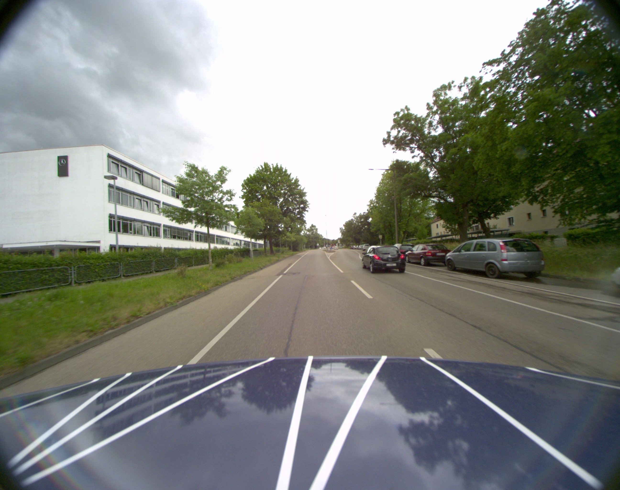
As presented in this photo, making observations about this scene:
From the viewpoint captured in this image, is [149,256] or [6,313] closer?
[6,313]

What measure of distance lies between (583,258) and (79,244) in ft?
128

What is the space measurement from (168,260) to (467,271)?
19.2 m

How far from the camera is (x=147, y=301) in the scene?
5.99 meters

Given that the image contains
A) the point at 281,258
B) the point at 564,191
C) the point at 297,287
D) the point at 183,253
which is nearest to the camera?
the point at 297,287

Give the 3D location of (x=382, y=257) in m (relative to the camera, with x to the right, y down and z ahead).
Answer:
(3.32, 0.45, 10.16)

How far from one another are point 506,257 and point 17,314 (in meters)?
14.2

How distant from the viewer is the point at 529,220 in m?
30.4

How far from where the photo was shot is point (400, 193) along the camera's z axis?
24.1 metres

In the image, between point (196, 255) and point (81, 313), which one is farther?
point (196, 255)

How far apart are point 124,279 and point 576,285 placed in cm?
2065

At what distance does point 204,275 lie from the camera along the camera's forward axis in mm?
11016

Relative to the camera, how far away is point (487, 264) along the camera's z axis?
29.0ft

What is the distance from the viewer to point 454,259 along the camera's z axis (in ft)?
35.9

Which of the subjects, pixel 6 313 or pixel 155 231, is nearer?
pixel 6 313

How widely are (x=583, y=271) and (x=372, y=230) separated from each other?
1409 inches

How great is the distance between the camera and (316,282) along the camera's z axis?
984cm

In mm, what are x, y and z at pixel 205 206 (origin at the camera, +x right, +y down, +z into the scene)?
(-5795, -2248, 11907)

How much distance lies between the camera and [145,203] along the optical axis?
1341 inches

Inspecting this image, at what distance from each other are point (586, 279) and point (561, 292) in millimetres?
2237

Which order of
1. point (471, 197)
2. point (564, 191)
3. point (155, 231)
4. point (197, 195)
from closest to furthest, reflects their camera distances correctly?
point (197, 195) → point (564, 191) → point (471, 197) → point (155, 231)

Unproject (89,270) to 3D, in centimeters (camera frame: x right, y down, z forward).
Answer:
(-1084, 114, 1065)

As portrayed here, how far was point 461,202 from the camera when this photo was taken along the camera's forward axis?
72.8ft
